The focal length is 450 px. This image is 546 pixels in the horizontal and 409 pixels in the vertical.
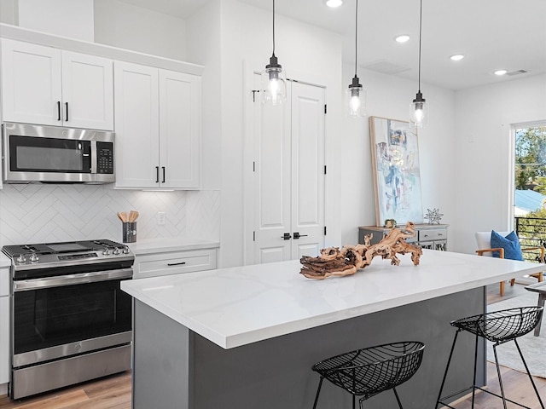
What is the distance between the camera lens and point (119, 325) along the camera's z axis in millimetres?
3268

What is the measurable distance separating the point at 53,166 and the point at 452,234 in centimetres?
603

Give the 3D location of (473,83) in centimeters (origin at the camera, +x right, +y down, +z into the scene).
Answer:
(301, -181, 674)

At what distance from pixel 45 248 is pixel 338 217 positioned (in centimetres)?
265

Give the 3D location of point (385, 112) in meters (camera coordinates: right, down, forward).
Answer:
(1.52, -1.24, 6.10)

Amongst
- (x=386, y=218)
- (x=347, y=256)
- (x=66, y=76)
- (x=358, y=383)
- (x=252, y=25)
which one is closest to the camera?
(x=358, y=383)

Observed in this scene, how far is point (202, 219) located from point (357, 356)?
7.51 feet

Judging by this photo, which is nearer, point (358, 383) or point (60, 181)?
point (358, 383)

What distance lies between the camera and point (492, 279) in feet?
7.80

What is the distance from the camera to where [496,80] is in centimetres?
652

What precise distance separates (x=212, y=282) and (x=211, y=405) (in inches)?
23.0

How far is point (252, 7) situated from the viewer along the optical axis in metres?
3.90

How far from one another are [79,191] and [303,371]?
8.21 ft

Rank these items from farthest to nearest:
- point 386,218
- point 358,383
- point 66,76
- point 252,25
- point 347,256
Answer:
point 386,218 > point 252,25 > point 66,76 > point 347,256 > point 358,383

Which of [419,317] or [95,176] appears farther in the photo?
[95,176]

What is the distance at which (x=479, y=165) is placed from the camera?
269 inches

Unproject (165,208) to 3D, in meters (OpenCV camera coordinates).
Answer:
(-1.00, 0.04, 4.19)

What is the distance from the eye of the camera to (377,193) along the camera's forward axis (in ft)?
19.2

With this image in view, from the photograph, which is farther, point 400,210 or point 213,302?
point 400,210

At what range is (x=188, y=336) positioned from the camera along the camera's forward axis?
171 cm

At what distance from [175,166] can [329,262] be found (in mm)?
2036

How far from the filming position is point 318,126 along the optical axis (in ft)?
14.3

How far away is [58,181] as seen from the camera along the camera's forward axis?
3271mm
